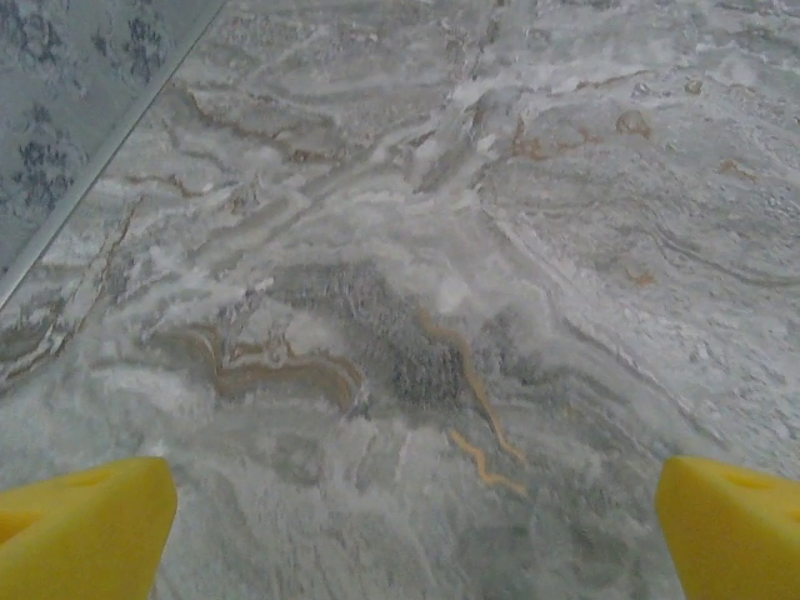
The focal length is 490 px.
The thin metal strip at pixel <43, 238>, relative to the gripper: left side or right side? left
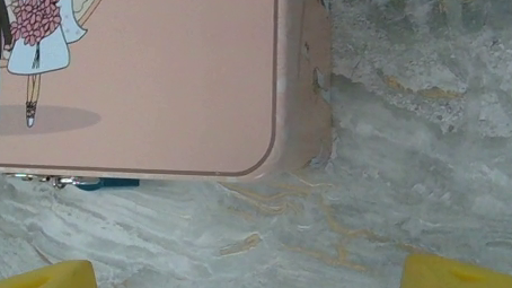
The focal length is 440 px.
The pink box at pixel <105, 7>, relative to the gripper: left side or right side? left
